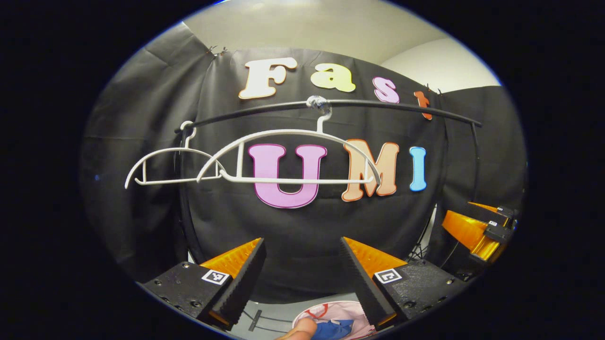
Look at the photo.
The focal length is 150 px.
The point at [241, 73] from the black rail at [378, 105], distance? Measure in cm. Roughly is fine. 67
distance from camera to the point at [306, 93]? Measure in cm. Roughly is fine. 58
Which is the closer of the two, the black rail at [378, 105] or the point at [414, 129]? black rail at [378, 105]
What is the depth value of the point at [241, 73]? Measure in cm. Roughly is fine. 55
